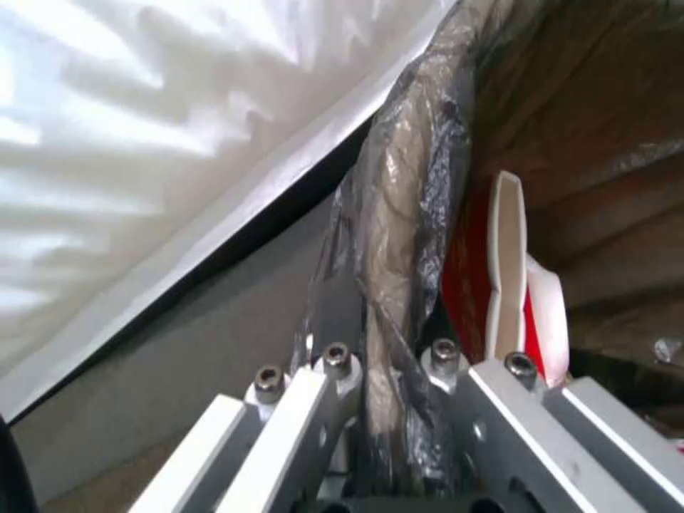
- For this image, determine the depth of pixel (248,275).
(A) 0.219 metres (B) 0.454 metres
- B
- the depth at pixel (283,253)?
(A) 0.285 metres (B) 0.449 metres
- B
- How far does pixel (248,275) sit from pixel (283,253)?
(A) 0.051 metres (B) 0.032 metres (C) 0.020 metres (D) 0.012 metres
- A
